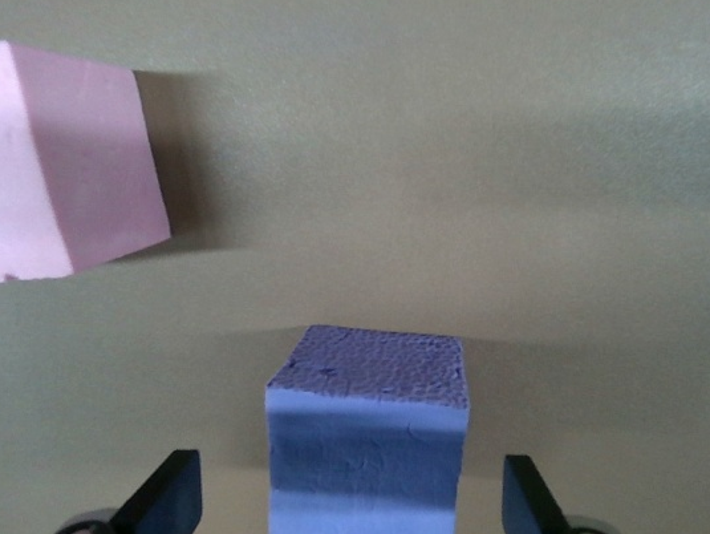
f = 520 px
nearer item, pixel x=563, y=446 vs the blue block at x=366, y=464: the blue block at x=366, y=464
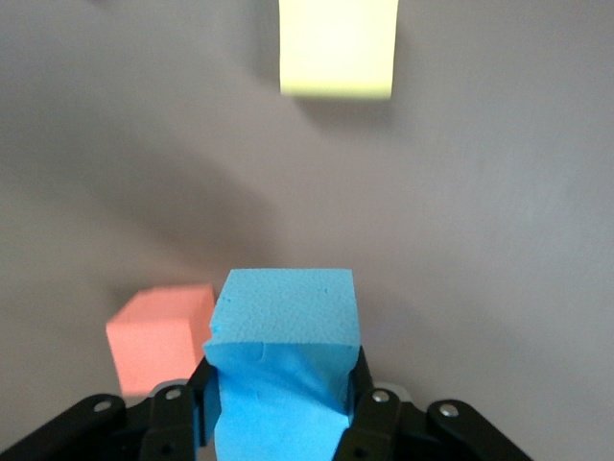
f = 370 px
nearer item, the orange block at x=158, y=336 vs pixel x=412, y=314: the orange block at x=158, y=336
